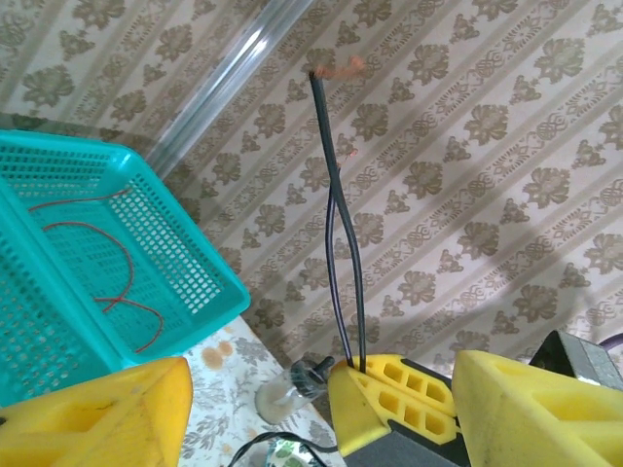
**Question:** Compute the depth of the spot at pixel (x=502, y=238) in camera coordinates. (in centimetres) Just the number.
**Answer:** 63.8

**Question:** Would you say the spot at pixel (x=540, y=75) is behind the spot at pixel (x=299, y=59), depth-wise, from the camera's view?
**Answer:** nope

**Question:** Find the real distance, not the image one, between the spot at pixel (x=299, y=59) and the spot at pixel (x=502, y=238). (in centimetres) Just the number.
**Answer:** 48.5

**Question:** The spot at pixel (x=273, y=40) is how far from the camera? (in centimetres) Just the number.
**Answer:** 70.5

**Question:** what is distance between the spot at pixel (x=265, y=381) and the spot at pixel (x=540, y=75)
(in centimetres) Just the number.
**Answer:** 68.1

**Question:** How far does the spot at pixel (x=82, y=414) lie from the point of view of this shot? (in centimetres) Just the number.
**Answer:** 7.4

